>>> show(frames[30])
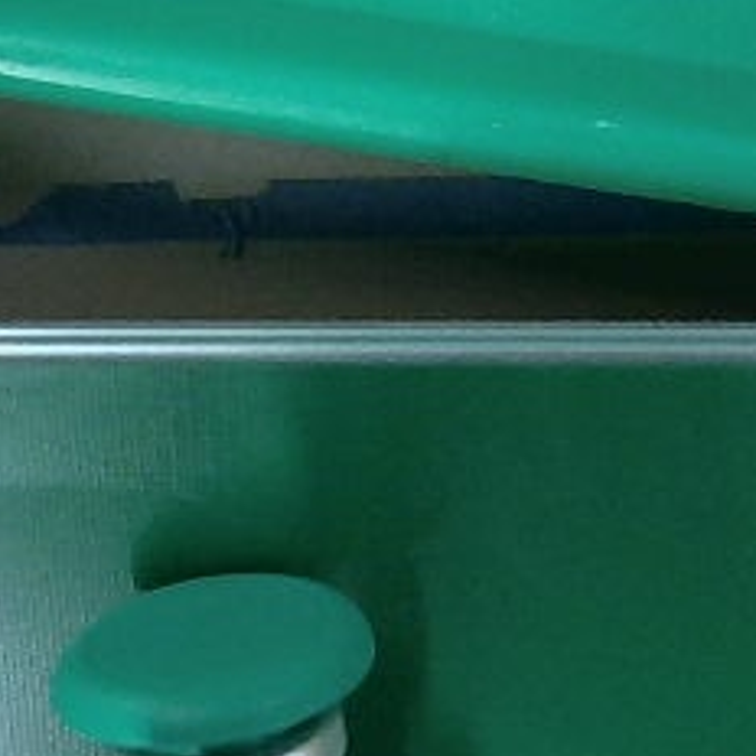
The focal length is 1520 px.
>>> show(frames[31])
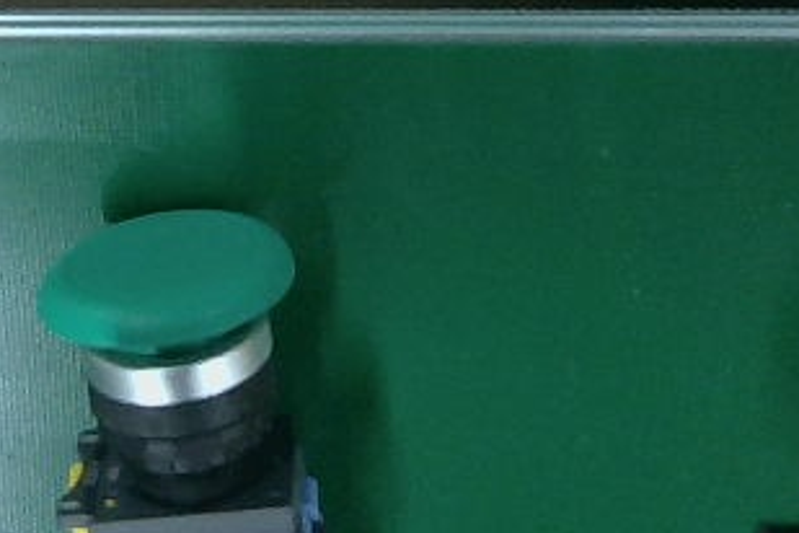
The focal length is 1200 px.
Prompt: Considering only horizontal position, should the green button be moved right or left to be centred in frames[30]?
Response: Right.

